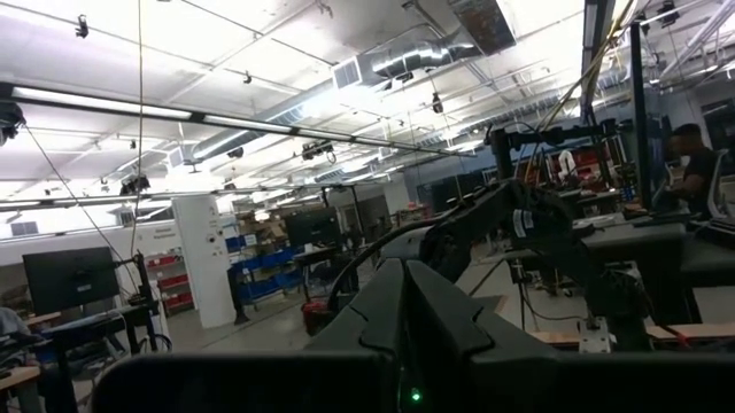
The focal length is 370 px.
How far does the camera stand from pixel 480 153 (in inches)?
218.03

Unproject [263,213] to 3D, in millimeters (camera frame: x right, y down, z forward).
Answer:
(-1619, 56, 5623)

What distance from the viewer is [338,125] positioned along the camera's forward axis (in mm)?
5601

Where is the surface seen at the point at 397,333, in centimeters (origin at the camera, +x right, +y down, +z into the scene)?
(0.5, 2.2, 6.5)

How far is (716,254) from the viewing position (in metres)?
0.991

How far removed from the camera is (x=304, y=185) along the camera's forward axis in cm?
571.2

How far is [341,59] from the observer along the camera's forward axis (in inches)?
167.38

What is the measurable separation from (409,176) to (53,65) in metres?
4.165

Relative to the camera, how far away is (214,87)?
164.52 inches

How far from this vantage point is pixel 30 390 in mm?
2545

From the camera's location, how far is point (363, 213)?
5.445 metres

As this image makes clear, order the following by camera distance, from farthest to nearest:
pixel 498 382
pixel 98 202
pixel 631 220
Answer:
pixel 98 202, pixel 631 220, pixel 498 382

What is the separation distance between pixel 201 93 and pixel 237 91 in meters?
0.392

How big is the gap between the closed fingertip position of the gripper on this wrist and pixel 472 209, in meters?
0.275

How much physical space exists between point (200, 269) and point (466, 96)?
4.516m

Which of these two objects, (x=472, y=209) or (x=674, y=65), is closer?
(x=472, y=209)

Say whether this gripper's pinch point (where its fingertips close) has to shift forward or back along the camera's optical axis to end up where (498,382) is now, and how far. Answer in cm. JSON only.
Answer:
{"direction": "back", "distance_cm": 6.2}

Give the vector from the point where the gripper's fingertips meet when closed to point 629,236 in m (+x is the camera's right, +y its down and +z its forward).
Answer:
(0.735, 0.058, 0.948)

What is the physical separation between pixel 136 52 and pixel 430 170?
3831 mm

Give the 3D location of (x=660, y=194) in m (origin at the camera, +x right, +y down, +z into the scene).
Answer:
(0.998, -0.054, 1.264)

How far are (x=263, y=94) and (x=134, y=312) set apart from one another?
110.62 inches

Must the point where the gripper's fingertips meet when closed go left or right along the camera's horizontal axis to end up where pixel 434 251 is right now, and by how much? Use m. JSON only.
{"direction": "right", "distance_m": 0.046}

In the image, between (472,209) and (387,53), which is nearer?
(472,209)

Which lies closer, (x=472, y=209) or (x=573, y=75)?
(x=472, y=209)

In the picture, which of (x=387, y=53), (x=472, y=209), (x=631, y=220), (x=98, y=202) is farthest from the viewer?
(x=98, y=202)

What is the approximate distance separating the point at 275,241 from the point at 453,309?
5.671 meters

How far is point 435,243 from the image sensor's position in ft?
1.087
